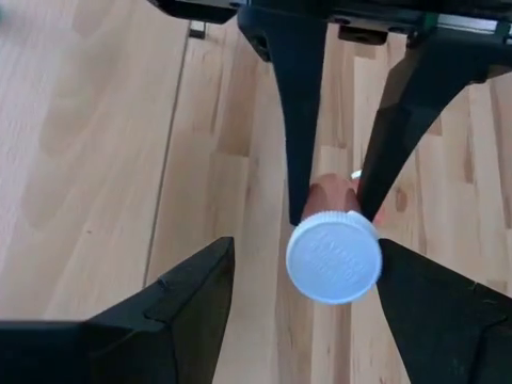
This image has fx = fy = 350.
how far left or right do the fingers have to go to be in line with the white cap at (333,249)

5 millimeters right

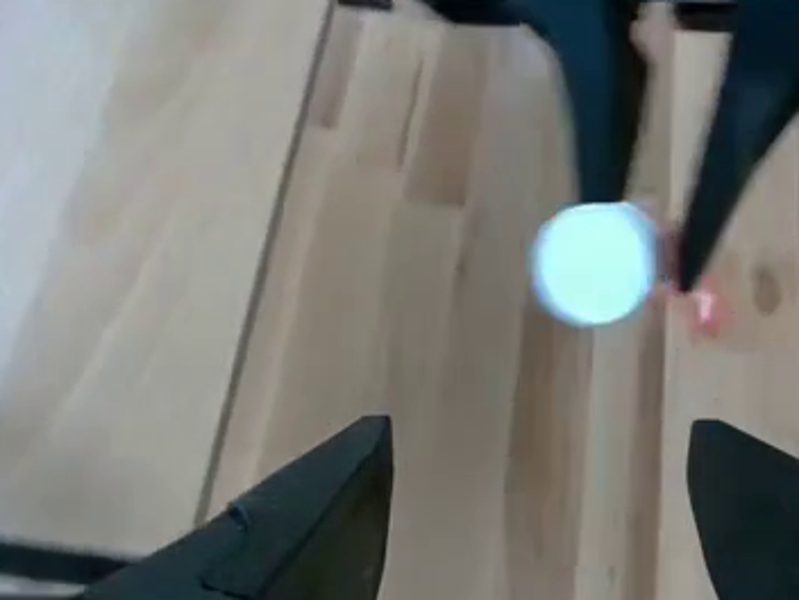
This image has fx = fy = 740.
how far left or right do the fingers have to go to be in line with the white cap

13 millimeters right

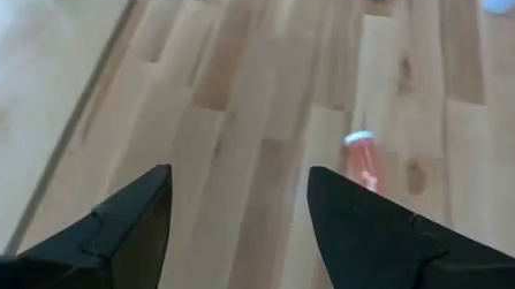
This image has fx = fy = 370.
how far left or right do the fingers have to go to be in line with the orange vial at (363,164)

133 millimeters right

